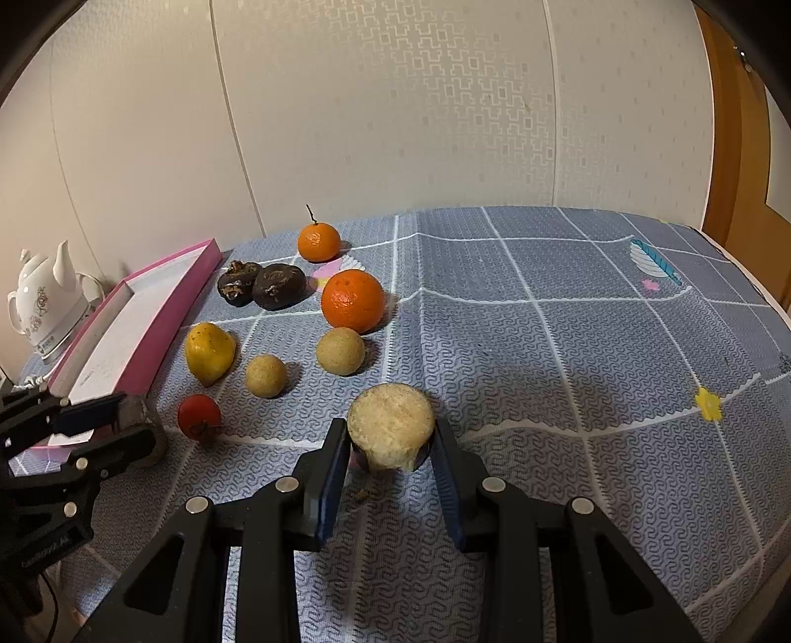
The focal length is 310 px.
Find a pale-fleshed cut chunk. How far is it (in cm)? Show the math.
Pixel: (391, 426)
Endpoints: (347, 422), (434, 430)
Size in pixels = √((434 - 347)² + (430 - 422)²) = 87 px
Real size ≈ 3.3 cm
Distance = focal length × real size / size in pixels = 310 × 3.3 / 87 = 11.8 cm
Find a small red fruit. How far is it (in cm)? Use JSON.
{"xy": [199, 417], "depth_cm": 13.1}
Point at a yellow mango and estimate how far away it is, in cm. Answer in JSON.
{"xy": [209, 352], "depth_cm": 16.8}
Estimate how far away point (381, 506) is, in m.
0.11
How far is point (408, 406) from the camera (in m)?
0.11
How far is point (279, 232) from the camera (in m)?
0.37
